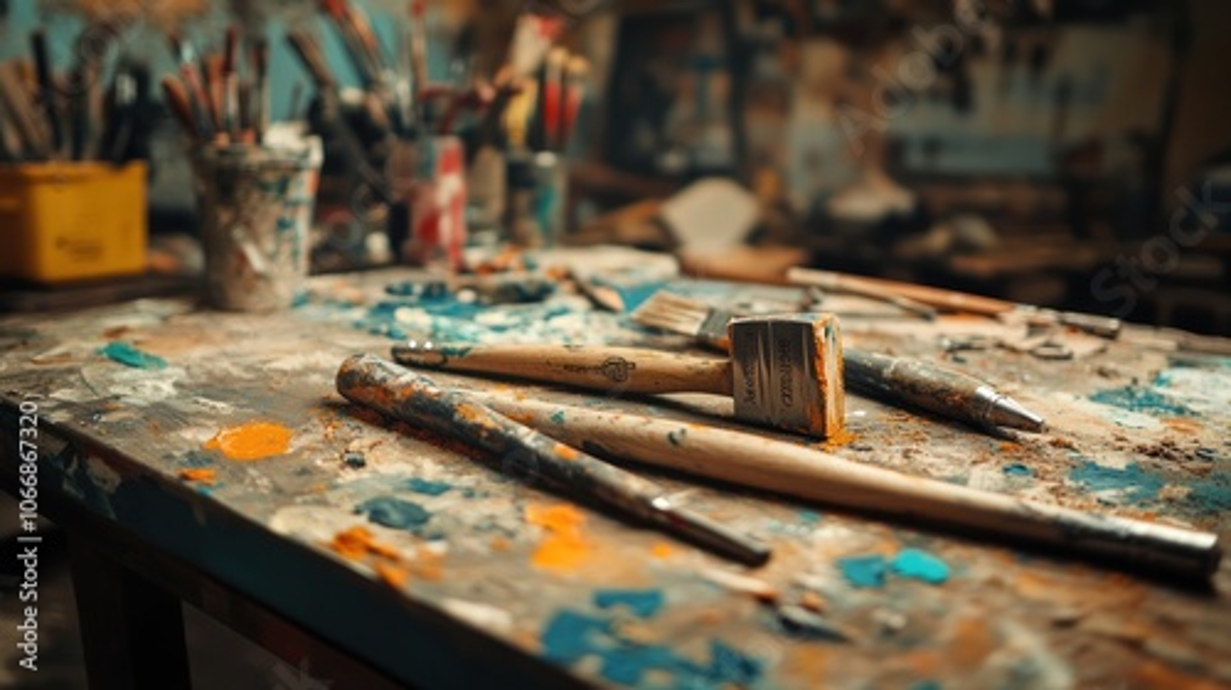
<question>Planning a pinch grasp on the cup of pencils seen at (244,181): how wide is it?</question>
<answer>8.3cm</answer>
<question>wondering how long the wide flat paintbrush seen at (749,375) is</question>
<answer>20.6cm</answer>
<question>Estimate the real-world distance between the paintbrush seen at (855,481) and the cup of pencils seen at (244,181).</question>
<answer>49.0cm</answer>
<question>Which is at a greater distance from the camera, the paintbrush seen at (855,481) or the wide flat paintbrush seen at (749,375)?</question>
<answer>the wide flat paintbrush</answer>
